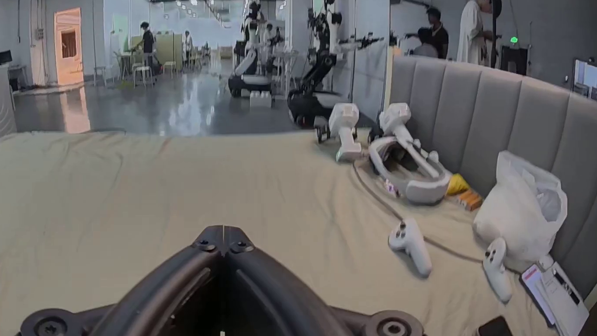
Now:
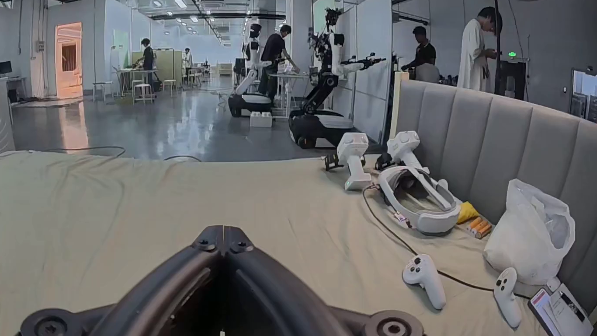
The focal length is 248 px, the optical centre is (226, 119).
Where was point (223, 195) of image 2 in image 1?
[217, 165]
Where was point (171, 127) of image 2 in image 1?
[172, 109]
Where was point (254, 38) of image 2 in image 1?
[252, 19]
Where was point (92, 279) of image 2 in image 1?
[90, 240]
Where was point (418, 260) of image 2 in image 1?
[403, 225]
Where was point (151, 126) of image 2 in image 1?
[152, 108]
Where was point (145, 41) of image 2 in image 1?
[144, 24]
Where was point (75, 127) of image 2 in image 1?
[77, 113]
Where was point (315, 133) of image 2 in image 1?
[313, 111]
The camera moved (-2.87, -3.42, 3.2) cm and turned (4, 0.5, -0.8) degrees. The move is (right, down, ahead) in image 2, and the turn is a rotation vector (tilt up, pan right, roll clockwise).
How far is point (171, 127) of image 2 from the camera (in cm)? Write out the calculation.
Match in image 1: (172, 109)
Lens distortion: small
Corrected for the turn = (172, 109) rotated by (-4, -0.5, 0.8) degrees = (170, 126)
Parallax in x = 170 - 171 = -1 px, too small to triangulate
Depth by eye ≈ 352.6 cm
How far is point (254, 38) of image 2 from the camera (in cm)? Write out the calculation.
Match in image 1: (252, 19)
Lens distortion: too large to triangulate
Depth by eye ≈ 391.9 cm
